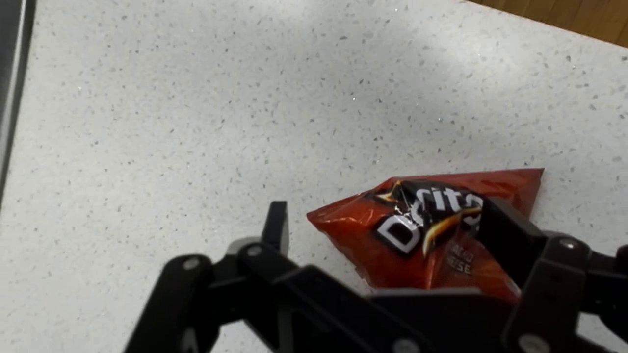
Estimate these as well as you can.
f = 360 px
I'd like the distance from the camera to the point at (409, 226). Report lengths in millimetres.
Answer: It's roughly 170 mm from the lens.
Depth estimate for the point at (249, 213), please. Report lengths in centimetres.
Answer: Roughly 24.7 cm from the viewpoint.
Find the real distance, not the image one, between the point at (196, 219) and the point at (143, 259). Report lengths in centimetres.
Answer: About 5.4 cm apart.
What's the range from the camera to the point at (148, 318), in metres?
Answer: 0.087 m, roughly.
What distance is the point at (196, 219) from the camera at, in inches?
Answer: About 10.0 in.
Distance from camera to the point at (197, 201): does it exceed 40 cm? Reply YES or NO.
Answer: NO
